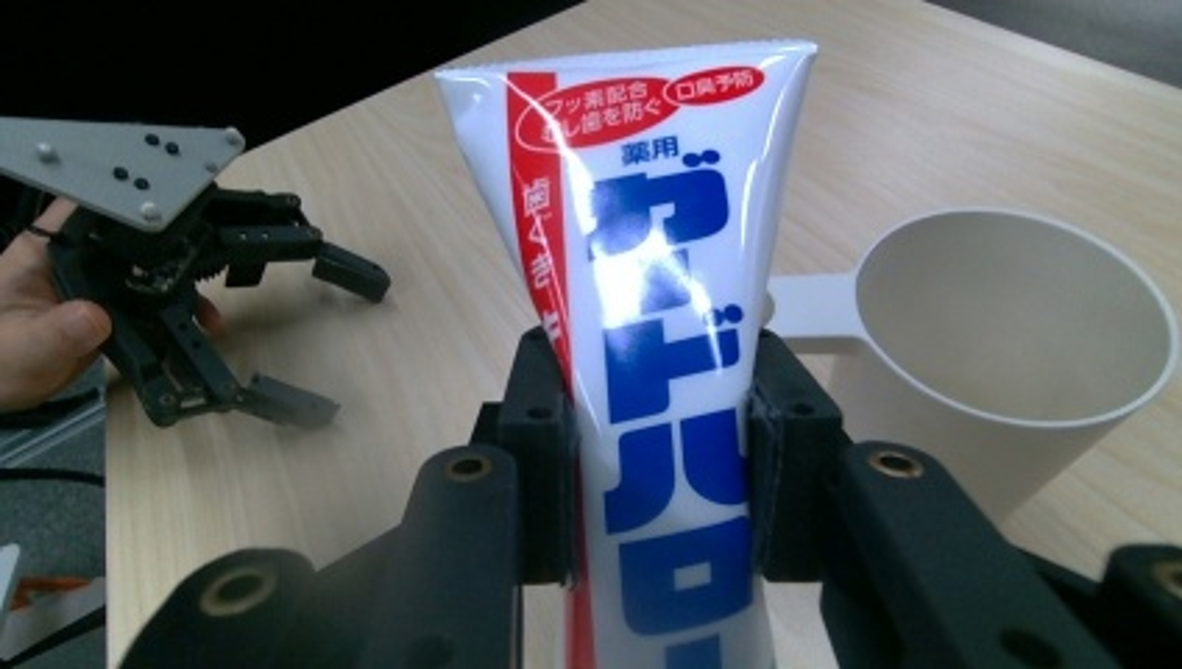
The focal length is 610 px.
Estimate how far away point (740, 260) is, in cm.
8.5
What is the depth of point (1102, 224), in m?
0.291
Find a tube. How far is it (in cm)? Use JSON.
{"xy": [656, 335], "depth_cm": 8.5}
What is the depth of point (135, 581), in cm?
26.9
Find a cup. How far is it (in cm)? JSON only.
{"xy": [1010, 347], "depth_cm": 20.0}
